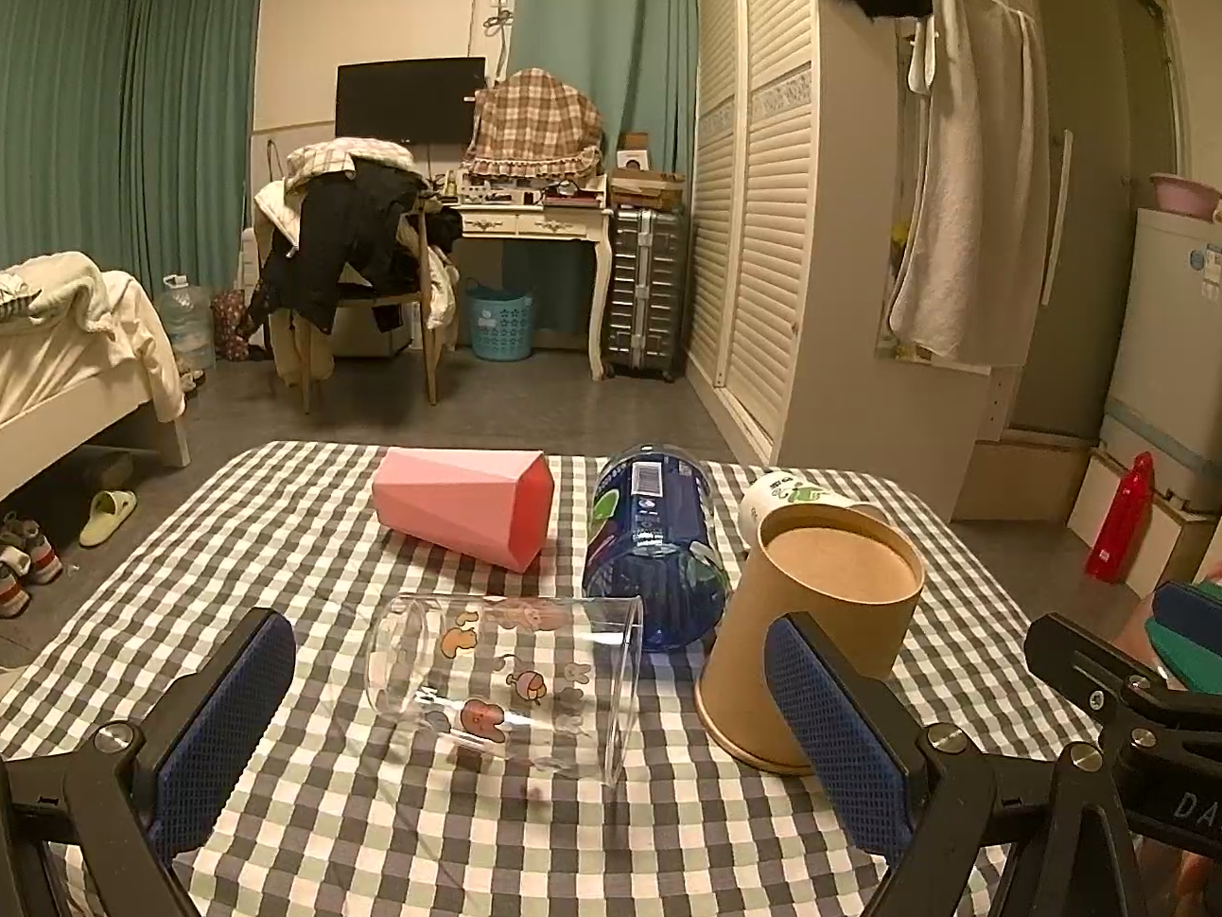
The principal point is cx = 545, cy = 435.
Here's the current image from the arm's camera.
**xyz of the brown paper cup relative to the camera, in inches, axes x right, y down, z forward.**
[3.3, 4.0, 8.2]

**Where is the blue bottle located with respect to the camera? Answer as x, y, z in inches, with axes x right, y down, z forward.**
[2.2, 1.7, 9.8]

